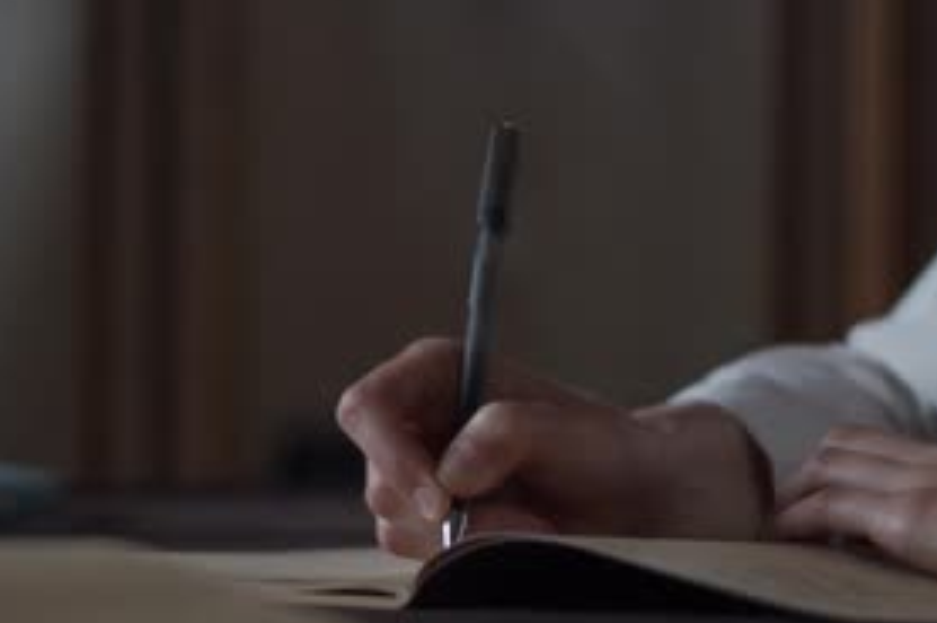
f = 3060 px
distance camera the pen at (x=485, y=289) about 102.3cm
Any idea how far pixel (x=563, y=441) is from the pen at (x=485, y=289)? about 6.8cm
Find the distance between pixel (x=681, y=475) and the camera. about 102.7cm
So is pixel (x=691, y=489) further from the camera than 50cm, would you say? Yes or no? yes
